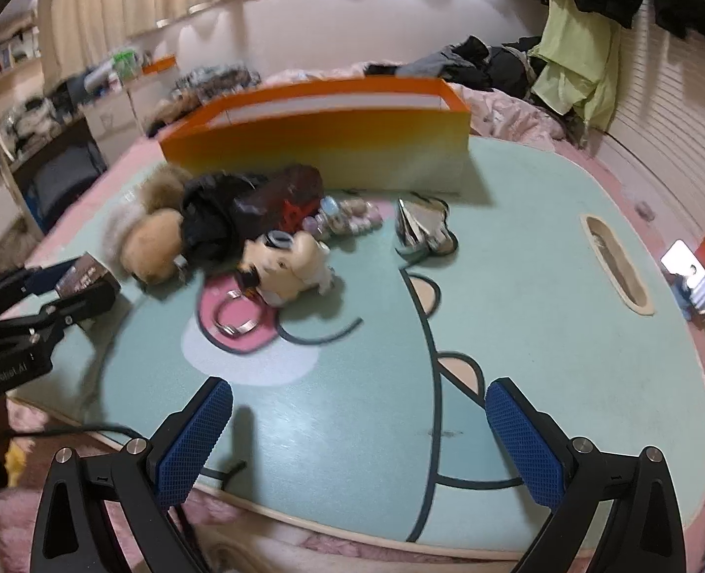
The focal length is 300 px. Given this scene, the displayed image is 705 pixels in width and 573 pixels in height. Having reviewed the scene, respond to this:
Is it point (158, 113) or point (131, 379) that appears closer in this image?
point (131, 379)

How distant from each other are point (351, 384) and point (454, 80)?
1041mm

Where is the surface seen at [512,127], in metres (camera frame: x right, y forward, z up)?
(0.356, 0.563, 0.366)

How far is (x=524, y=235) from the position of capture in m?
0.177

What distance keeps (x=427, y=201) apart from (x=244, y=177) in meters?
0.127

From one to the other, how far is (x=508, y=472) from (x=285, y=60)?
1.629m

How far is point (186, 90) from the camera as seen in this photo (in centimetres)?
112.6

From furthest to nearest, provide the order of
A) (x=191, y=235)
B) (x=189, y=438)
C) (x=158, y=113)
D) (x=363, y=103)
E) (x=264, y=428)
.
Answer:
(x=158, y=113), (x=363, y=103), (x=191, y=235), (x=264, y=428), (x=189, y=438)

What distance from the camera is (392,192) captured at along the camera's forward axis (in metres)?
0.220

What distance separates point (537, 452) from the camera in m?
0.068

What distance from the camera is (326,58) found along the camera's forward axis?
45.04 inches

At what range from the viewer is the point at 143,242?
0.547 ft

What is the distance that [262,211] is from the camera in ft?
0.530

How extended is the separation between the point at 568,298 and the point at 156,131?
1.587m

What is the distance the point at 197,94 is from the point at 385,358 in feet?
5.272

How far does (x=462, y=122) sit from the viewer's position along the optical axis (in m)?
0.173

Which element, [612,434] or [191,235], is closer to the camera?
[612,434]

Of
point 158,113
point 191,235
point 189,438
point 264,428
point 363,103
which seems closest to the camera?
point 189,438

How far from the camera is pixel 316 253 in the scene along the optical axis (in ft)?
0.492

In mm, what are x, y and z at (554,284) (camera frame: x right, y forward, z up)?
(116, 150, 3)

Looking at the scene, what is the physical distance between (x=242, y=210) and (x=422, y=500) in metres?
0.168

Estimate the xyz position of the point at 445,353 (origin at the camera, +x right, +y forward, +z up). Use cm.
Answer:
(4.3, 13.7, -3.1)

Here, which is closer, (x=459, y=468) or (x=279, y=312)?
(x=459, y=468)
